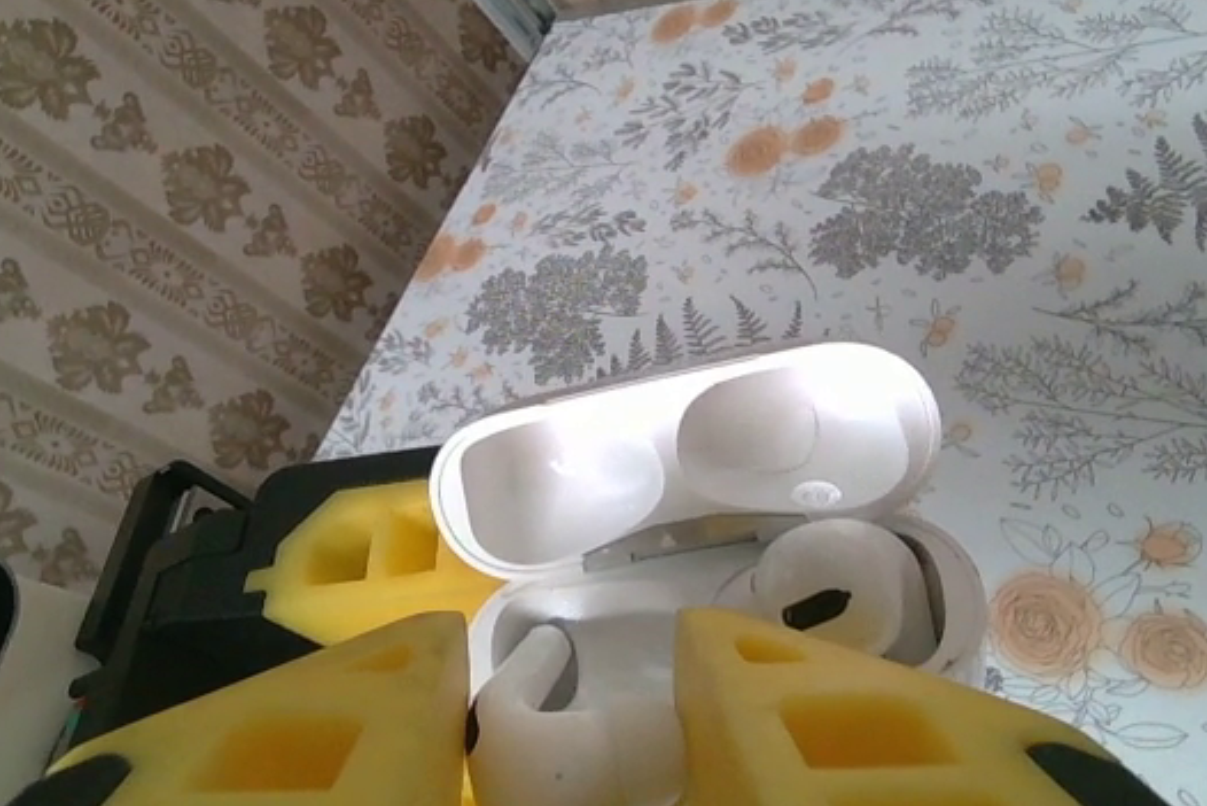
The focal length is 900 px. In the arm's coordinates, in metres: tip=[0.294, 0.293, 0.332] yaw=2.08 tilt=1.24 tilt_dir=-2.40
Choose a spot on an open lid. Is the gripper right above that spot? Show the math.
Open lid: at (682, 448)
Going straight down, the gripper lands at: (621, 676)
Error right in the picture ≈ 0.015 m
Error up in the picture ≈ 0.019 m
Picture right, in the arm's axes = (cos(yaw), sin(yaw)) = (cos(2.08), sin(2.08)) = (-0.487, 0.873)
Picture up, in the arm's axes = (-sin(yaw), cos(yaw)) = (-0.873, -0.487)
Move = error right × picture right + error up × picture up = 0.015 × (-0.487, 0.873) + 0.019 × (-0.873, -0.487) = (-0.024, 0.004) m
Goal = tip + move = (0.294, 0.293) + (-0.024, 0.004) = (0.270, 0.297) m
Length of the move = √((-0.024)² + 0.004²) = 0.024 m
Lined up (within 0.02 m)? 0.024 ≥ 0.02, so no
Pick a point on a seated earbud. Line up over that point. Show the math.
Seated earbud: at (843, 589)
Going straight down, the gripper lands at: (621, 676)
Error right in the picture ≈ 0.026 m
Error up in the picture ≈ 0.004 m
Picture right, in the arm's axes = (cos(yaw), sin(yaw)) = (cos(2.08), sin(2.08)) = (-0.487, 0.873)
Picture up, in the arm's axes = (-sin(yaw), cos(yaw)) = (-0.873, -0.487)
Move = error right × picture right + error up × picture up = 0.026 × (-0.487, 0.873) + 0.004 × (-0.873, -0.487) = (-0.016, 0.021) m
Goal = tip + move = (0.294, 0.293) + (-0.016, 0.021) = (0.278, 0.314) m
Length of the move = √((-0.016)² + 0.021²) = 0.026 m
Lined up to begin with (within 0.02 m)? 0.026 ≥ 0.02, so no
